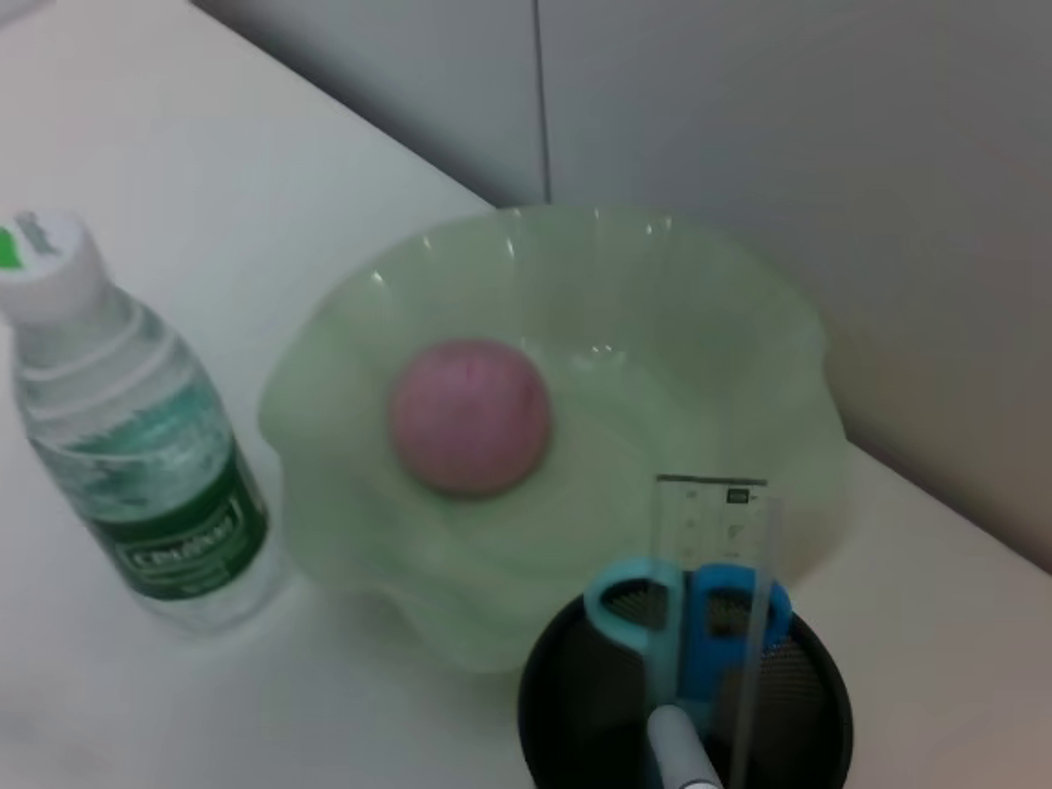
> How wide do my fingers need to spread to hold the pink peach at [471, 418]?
About 6.4 centimetres
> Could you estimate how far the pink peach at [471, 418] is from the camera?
About 41.6 centimetres
